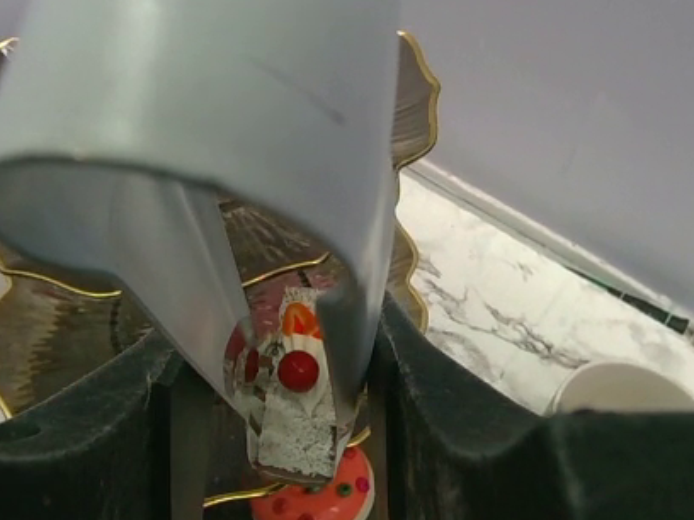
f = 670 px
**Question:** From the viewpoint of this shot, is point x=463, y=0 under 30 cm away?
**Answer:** no

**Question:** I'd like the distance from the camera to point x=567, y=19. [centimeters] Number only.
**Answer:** 43.9

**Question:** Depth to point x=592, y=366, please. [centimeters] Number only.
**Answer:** 34.9

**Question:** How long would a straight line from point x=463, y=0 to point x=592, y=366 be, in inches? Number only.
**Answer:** 11.0

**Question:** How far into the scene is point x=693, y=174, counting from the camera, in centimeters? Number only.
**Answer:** 44.8

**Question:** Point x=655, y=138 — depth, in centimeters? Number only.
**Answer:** 45.0

